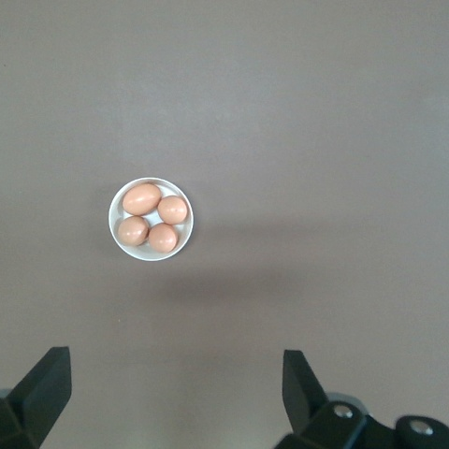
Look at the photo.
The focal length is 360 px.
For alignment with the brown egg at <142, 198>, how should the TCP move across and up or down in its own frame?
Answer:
Go 7.3 cm left and 5.7 cm up.
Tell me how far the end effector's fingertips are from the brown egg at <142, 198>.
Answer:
About 36.9 cm straight-line.
